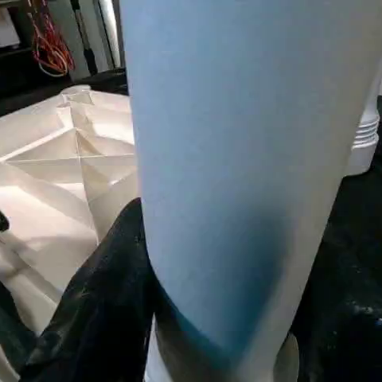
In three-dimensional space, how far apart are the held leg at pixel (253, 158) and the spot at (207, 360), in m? 0.05
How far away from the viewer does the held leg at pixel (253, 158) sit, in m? 0.05
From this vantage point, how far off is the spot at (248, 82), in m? 0.04
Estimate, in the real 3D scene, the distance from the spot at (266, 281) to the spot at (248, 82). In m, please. 0.04
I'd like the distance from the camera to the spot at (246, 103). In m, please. 0.05
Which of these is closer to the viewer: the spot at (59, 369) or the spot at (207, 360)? spot at (59, 369)
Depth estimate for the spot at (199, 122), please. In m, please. 0.05
